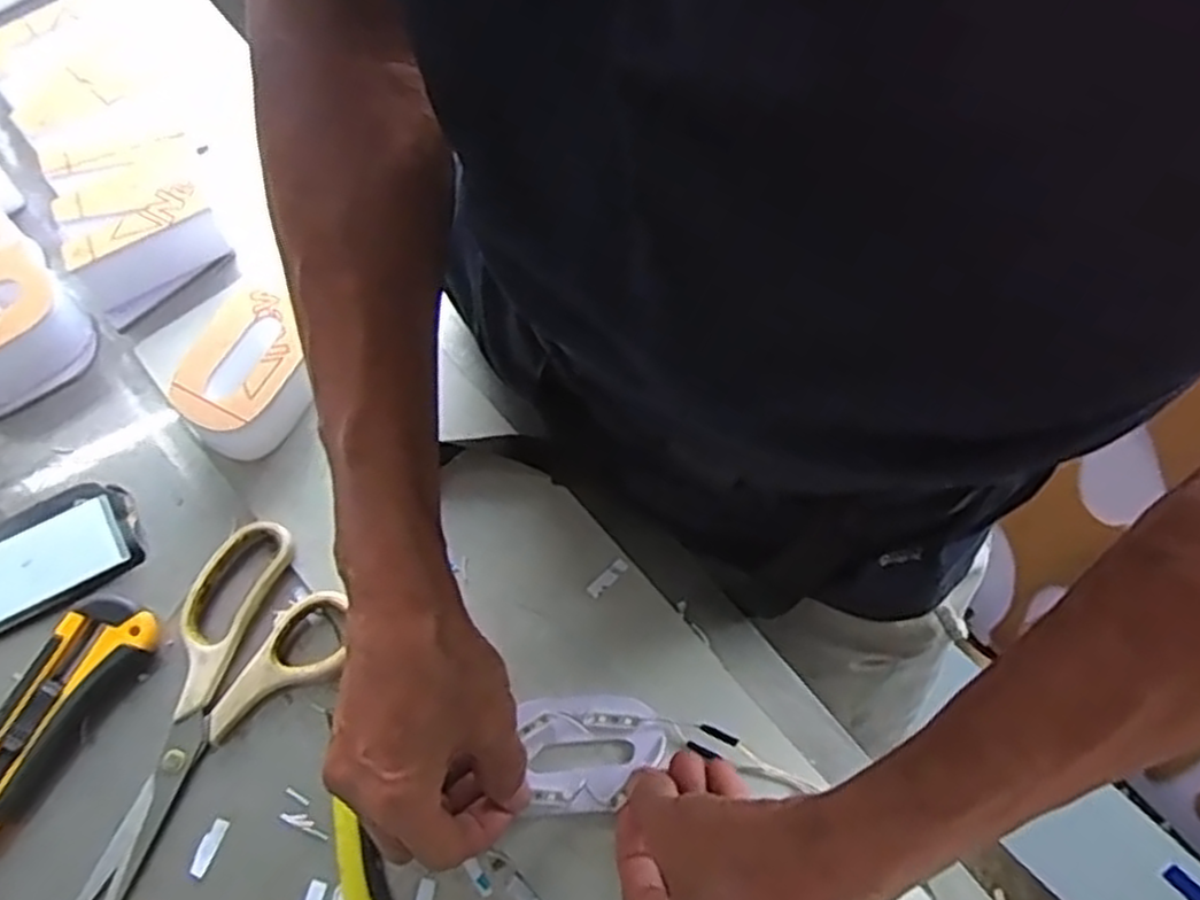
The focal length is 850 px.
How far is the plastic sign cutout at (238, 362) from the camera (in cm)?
46.1
